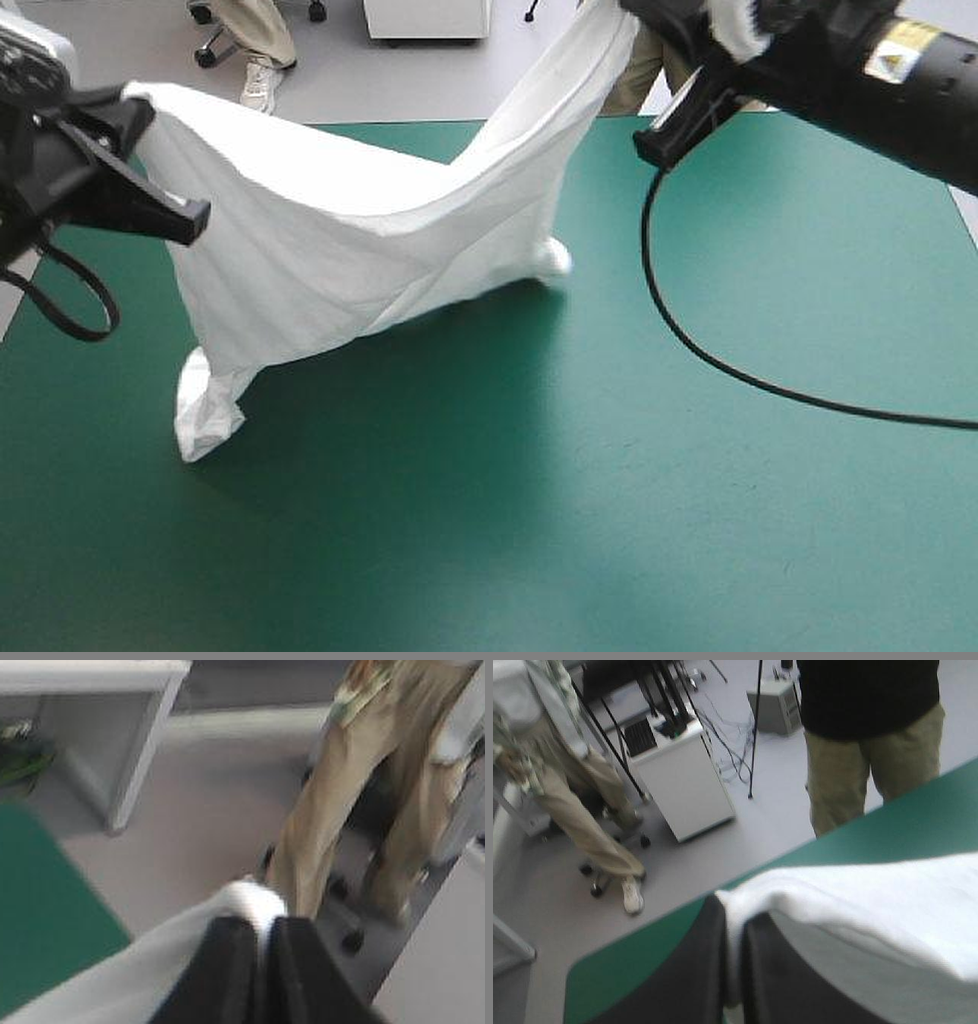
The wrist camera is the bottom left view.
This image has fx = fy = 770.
1. Which would the camera see as farther away: the spot at pixel (188, 886) or the spot at pixel (198, 718)?
[1] the spot at pixel (188, 886)
[2] the spot at pixel (198, 718)
[2] the spot at pixel (198, 718)
2. What's the depth to the spot at pixel (125, 729)?
[1] 3.73 m
[2] 2.34 m
[3] 5.93 m
[4] 9.44 m
[2] 2.34 m
3. How far off is the spot at pixel (164, 852) from whoever took this picture?
[1] 0.85 m
[2] 1.47 m
[3] 2.56 m
[4] 0.49 m
[3] 2.56 m
4. Can you estimate how far the spot at pixel (374, 921) is from the spot at pixel (239, 861)?
[1] 0.50 m
[2] 0.29 m
[1] 0.50 m
5. Determine the distance from the spot at pixel (125, 729) to the spot at pixel (24, 882).
[1] 0.70 m
[2] 1.44 m
[2] 1.44 m
6. Report the depth value at the spot at pixel (374, 921).
[1] 2.62 m
[2] 1.21 m
[1] 2.62 m
7. How far from the camera would you say the spot at pixel (24, 882) is?
[1] 0.60 m
[2] 0.38 m
[3] 0.96 m
[4] 0.24 m
[3] 0.96 m
8. i need the depth for the spot at pixel (239, 861)
[1] 2.70 m
[2] 4.79 m
[1] 2.70 m
